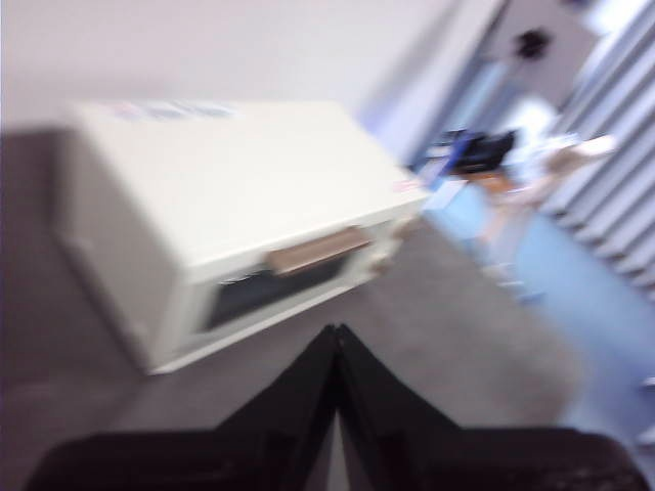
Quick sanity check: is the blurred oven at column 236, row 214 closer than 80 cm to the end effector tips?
yes
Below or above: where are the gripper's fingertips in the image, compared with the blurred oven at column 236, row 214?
below
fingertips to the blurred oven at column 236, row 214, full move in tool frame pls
8.9 cm left, 4.8 cm down, 29.7 cm forward
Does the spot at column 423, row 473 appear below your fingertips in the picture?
yes
